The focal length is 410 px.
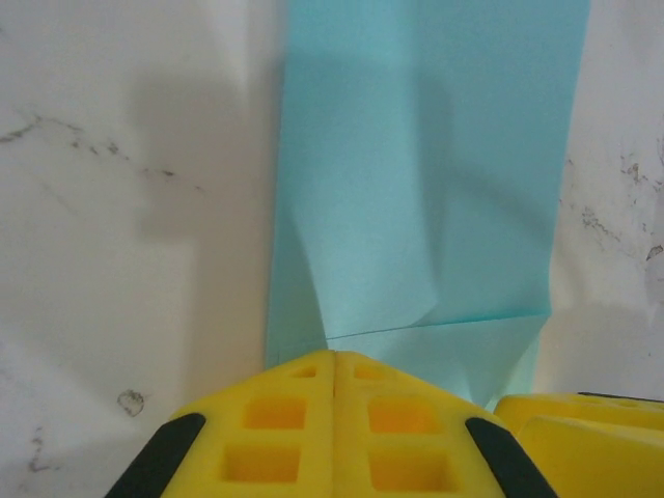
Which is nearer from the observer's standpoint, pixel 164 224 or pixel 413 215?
pixel 164 224

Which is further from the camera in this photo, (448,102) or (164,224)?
(448,102)

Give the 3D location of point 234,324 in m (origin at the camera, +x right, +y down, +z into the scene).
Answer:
(-0.019, 0.015, 0.081)

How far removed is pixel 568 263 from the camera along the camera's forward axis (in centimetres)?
13.8

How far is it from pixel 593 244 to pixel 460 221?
0.071 m

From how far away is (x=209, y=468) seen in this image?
52 millimetres

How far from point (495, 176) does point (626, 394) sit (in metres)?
0.138

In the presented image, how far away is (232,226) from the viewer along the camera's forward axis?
7.7cm

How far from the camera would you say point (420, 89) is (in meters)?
0.095

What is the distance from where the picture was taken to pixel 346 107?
0.085m

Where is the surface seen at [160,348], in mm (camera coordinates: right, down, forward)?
(-31, 18, 74)

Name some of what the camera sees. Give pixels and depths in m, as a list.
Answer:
- teal paper sheet [415, 187]: 0.098 m

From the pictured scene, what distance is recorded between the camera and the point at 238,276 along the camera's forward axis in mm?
79

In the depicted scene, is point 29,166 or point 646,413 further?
point 646,413

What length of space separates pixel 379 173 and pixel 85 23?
60 millimetres

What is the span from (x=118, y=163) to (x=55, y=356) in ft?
0.109

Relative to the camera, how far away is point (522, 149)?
117 mm

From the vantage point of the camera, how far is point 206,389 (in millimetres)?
80
